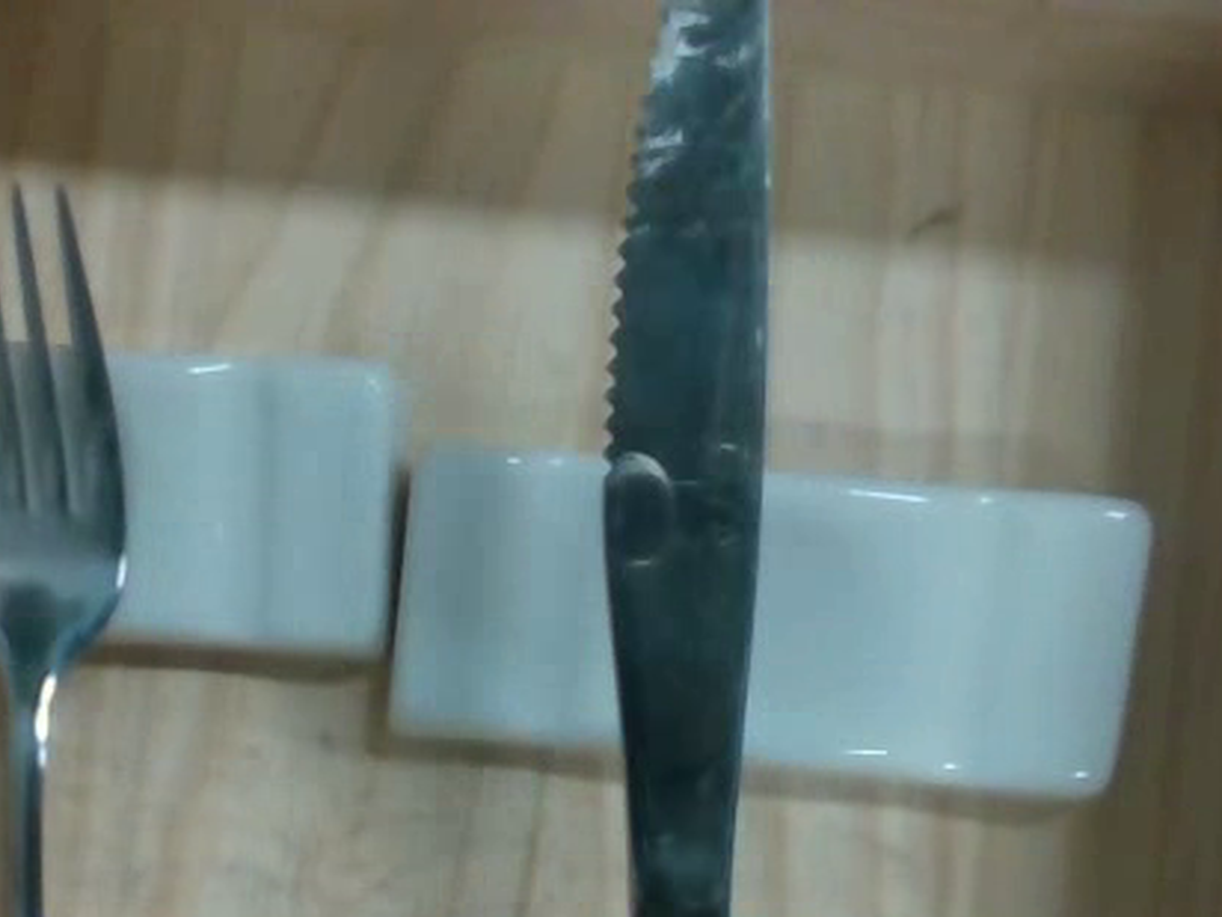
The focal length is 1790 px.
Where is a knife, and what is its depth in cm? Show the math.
Position in the image: (686, 535)
Opposite edges: (613, 460), (764, 467)
Apparent size = sqrt((764 - 613)^2 + (467 - 460)^2) = 151 px
Physical size ≈ 1.4 cm
Distance = focal length * physical size / apparent size = 1790 * 1.4 / 151 = 16.6 cm
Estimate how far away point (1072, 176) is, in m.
0.291
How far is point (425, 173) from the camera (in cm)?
29.8
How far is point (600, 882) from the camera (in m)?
0.286
